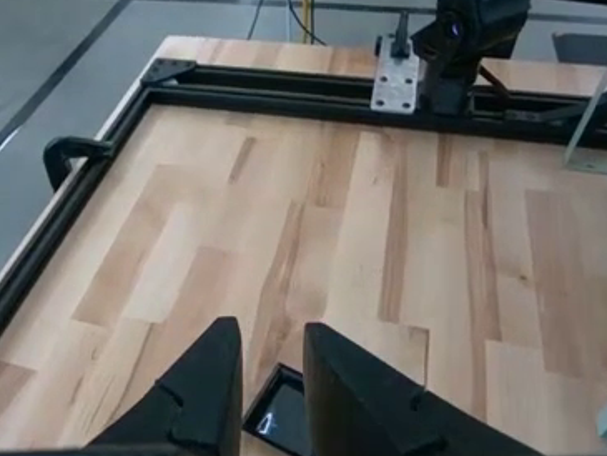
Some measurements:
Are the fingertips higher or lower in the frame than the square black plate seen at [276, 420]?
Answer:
higher
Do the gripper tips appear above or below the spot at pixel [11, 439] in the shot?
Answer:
above
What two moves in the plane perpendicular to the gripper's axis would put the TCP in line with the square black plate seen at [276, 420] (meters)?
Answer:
0.026 m to the right, 0.201 m down
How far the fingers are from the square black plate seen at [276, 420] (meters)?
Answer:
0.311 m
